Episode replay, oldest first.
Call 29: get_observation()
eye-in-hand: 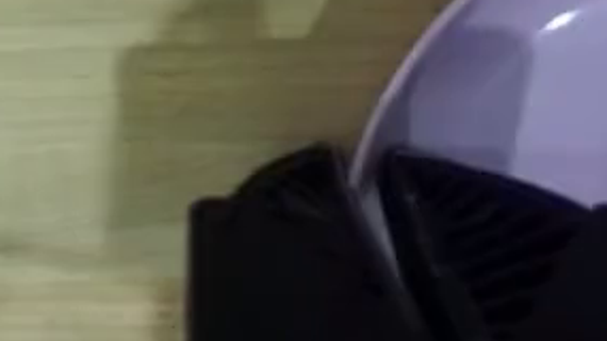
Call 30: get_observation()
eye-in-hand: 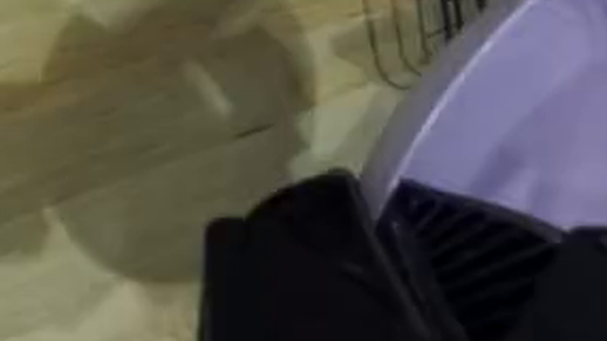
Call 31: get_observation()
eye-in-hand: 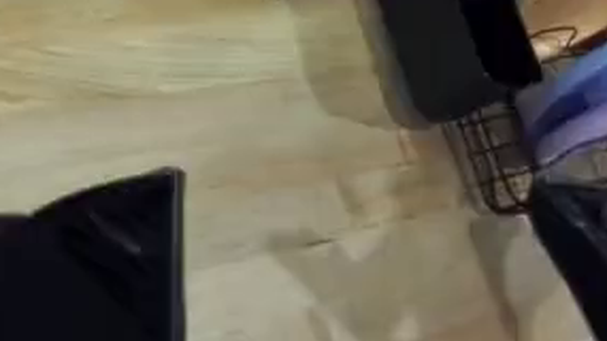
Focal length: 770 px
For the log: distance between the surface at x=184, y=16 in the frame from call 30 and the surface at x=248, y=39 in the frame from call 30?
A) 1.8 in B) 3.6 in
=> A
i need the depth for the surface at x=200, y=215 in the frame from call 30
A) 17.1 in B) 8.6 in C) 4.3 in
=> A
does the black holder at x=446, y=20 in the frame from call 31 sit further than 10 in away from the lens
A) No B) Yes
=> B
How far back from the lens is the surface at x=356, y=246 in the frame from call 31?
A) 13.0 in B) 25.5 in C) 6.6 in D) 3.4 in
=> B
